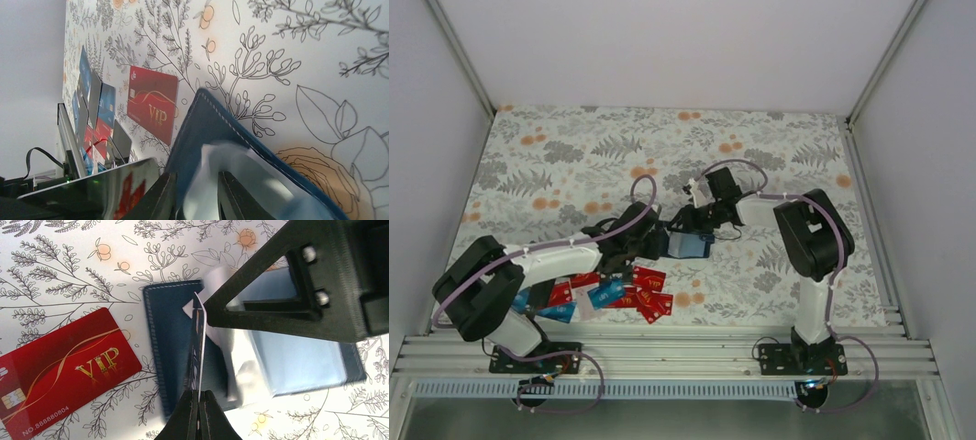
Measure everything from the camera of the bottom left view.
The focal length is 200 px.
<question>the depth at the red VIP card seen at x=69, y=366? Reply in plain English.</question>
<answer>Relative to the camera, the red VIP card seen at x=69, y=366 sits at a depth of 133 mm.</answer>
<question>Measure point x=67, y=366 to point x=116, y=331, straight line. Reply in plain English.</question>
<answer>A string stretched from point x=67, y=366 to point x=116, y=331 would measure 39 mm.</answer>
<question>Answer this for the image: point x=264, y=259 closer to the camera than point x=115, y=269? Reply YES or NO.</question>
<answer>YES</answer>
